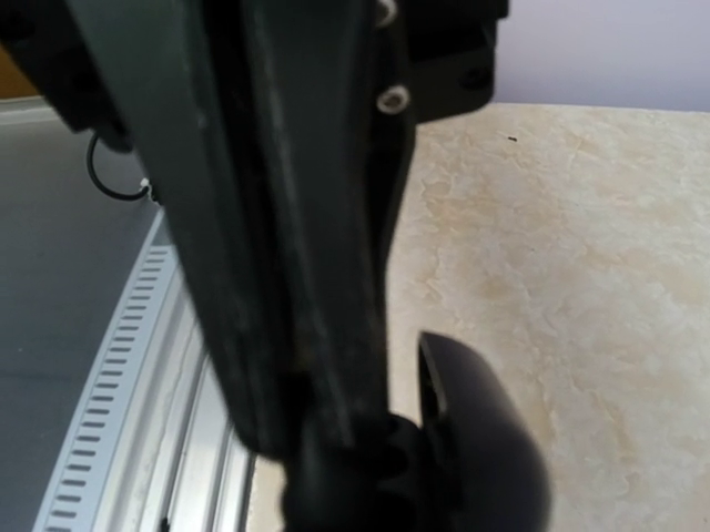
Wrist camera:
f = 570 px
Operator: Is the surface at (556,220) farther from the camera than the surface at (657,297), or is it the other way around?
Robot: The surface at (556,220).
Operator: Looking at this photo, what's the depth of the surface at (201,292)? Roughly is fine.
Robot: 3 inches.
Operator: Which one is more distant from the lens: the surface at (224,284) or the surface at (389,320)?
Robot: The surface at (389,320).
